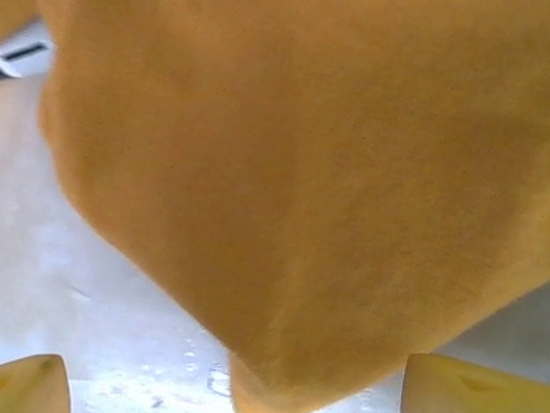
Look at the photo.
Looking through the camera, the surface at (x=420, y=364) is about 0.095 metres away.
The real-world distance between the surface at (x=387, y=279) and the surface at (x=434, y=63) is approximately 0.045 metres.
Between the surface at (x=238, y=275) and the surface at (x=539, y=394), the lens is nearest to the surface at (x=539, y=394).
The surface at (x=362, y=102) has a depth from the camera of 0.120 metres.
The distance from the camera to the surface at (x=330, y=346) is 0.121 metres.
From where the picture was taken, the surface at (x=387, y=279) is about 0.120 metres away.
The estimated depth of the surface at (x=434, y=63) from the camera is 0.117 metres.
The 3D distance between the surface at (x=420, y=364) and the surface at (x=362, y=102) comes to 0.053 metres.
